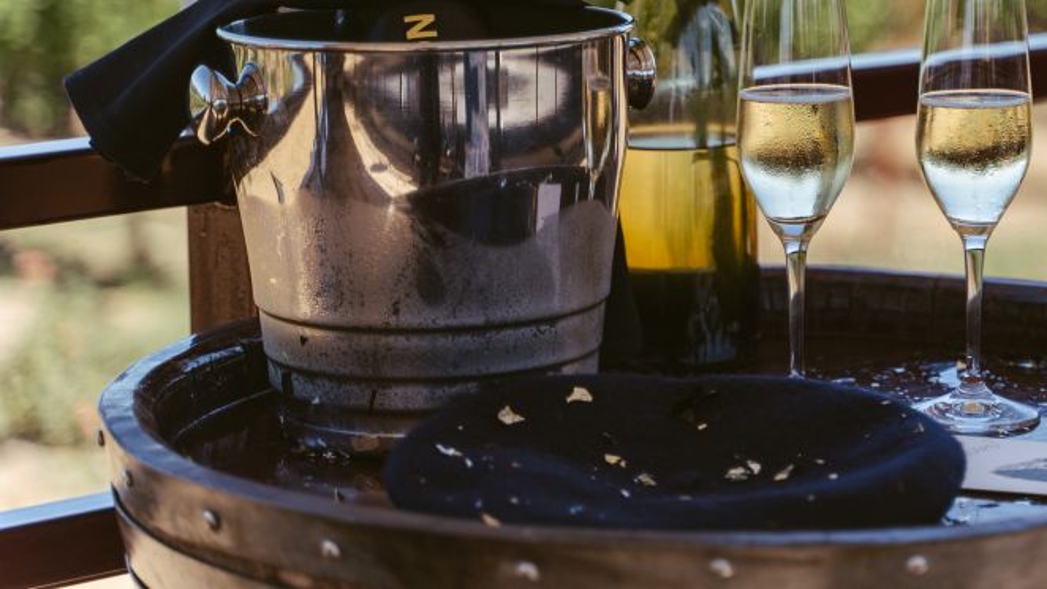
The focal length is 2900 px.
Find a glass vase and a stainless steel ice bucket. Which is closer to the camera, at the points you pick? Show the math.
Glass vase: pixel (690, 173), depth ≈ 149.1 cm
Stainless steel ice bucket: pixel (421, 206), depth ≈ 127.2 cm
Compare the depths: 127.2 < 149.1
Answer: stainless steel ice bucket
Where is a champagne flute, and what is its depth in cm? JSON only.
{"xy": [975, 155], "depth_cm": 136.6}
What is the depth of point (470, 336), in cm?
130.2
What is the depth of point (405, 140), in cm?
126.3
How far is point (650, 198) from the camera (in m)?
1.50
